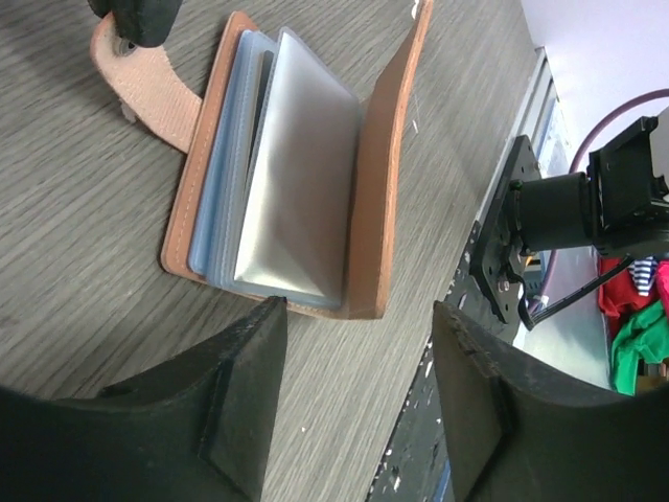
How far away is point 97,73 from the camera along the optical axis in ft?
0.456

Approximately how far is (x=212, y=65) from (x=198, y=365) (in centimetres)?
12.4

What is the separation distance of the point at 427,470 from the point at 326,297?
5.62 inches

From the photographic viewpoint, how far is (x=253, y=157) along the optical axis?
157 mm

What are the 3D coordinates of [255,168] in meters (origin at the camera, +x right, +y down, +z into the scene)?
(-0.027, -0.028, 0.157)

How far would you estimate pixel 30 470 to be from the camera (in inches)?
1.53

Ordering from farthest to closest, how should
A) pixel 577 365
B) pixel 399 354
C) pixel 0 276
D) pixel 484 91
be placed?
pixel 577 365 > pixel 484 91 > pixel 399 354 > pixel 0 276

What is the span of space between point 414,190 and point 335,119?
0.328ft

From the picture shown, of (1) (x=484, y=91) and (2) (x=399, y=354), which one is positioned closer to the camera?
(2) (x=399, y=354)

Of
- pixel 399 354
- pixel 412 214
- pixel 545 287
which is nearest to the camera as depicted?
pixel 399 354

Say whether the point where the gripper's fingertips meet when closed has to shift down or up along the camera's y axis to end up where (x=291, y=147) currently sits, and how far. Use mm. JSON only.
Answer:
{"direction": "up", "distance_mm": 57}

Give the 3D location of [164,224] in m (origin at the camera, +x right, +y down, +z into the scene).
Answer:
(-0.055, -0.009, 0.151)

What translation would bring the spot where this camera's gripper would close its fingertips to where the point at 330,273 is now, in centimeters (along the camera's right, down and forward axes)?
(-0.9, -1.0, 3.3)

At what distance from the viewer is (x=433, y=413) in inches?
10.50

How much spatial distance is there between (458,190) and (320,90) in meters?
0.173

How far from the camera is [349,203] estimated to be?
19.5cm

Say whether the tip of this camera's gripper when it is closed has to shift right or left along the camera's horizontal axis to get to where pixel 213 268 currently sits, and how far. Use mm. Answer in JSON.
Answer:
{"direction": "left", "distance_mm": 47}

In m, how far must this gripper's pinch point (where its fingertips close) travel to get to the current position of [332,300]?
0.034

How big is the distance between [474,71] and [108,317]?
0.348 m

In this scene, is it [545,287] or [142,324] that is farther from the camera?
[545,287]

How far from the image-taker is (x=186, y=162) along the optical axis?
15.6cm

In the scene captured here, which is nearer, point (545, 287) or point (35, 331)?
point (35, 331)

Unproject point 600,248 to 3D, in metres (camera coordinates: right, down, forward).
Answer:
(0.204, -0.002, 0.332)

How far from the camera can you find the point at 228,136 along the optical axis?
0.533ft

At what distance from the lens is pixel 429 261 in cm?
28.1

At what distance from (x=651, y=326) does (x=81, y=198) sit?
2.588 ft

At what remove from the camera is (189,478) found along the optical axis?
0.064 metres
